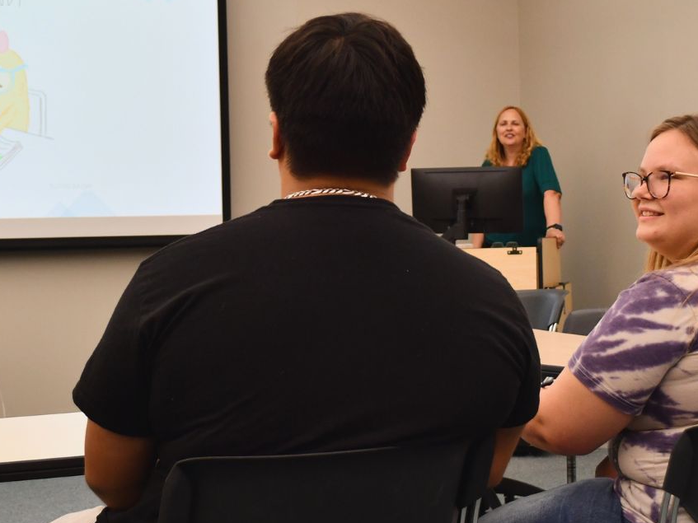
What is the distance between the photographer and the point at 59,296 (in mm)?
5398

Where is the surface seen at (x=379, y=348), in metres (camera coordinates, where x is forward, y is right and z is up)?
(1.09, 0.03, -0.10)

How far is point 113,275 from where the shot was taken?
18.0 feet

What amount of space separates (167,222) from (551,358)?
11.4 ft

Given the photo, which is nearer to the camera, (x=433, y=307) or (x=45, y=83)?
(x=433, y=307)

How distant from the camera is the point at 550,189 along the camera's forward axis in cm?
528

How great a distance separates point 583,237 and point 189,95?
2.34 m

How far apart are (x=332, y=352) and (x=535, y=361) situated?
1.00 ft

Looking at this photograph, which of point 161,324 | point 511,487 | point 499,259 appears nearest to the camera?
point 161,324

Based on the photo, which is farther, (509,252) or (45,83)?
(45,83)

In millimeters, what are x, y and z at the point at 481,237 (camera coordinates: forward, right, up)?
(4876, 655, 118)

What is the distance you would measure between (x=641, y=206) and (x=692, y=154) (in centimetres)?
13

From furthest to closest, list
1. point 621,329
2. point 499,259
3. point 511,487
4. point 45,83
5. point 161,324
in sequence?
1. point 45,83
2. point 499,259
3. point 511,487
4. point 621,329
5. point 161,324

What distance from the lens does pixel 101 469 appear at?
118 cm

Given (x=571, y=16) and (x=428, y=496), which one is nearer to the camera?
(x=428, y=496)

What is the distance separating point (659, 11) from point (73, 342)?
3498 mm

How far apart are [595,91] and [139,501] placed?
4.69m

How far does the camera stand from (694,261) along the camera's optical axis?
143 centimetres

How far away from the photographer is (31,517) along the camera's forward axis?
3657mm

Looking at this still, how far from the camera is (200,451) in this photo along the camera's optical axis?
110cm

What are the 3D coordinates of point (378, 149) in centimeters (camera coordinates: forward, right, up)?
(120, 4, 13)

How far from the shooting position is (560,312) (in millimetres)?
3392

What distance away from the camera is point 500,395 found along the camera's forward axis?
1.17 meters
